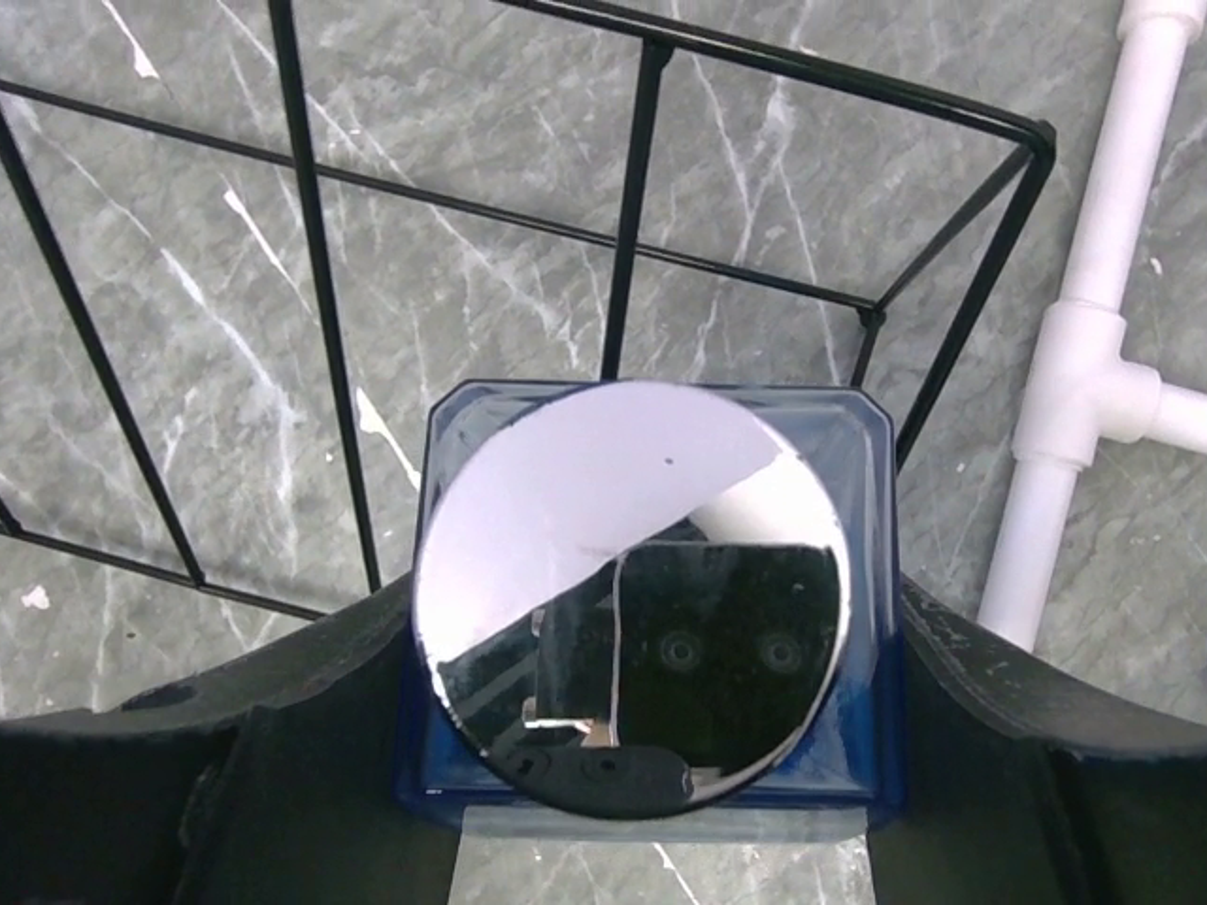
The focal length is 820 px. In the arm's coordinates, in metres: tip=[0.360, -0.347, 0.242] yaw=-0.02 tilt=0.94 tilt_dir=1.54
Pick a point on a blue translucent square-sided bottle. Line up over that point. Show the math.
Blue translucent square-sided bottle: at (826, 796)
Spot straight below the gripper: (671, 552)
Gap right in the picture ≈ 0.020 m
Gap up in the picture ≈ -0.026 m
Picture right, in the arm's axes = (cos(yaw), sin(yaw)) = (cos(-0.02), sin(-0.02)) = (1.000, -0.020)
Picture up, in the arm's axes = (-sin(yaw), cos(yaw)) = (0.020, 1.000)
Move = gap right × picture right + gap up × picture up = 0.020 × (1.000, -0.020) + (-0.026) × (0.020, 1.000) = (0.019, -0.026) m
Goal = tip + move = (0.360, -0.347) + (0.019, -0.026) = (0.379, -0.373) m
Length of the move = √(0.019² + (-0.026)²) = 0.032 m
Lined up to begin with (within 0.02 m)? 0.032 ≥ 0.02, so no
